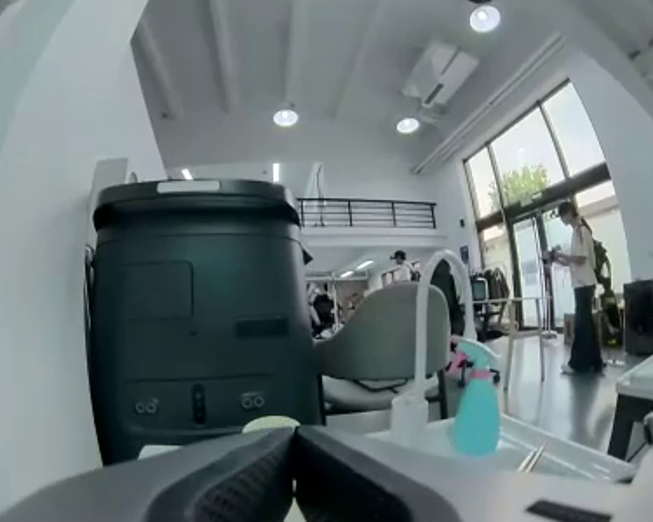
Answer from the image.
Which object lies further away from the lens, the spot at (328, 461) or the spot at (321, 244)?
The spot at (321, 244), it's more distant.

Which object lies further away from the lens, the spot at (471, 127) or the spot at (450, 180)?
The spot at (450, 180), it's more distant.

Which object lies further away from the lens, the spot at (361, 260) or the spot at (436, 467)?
The spot at (361, 260), it's more distant.

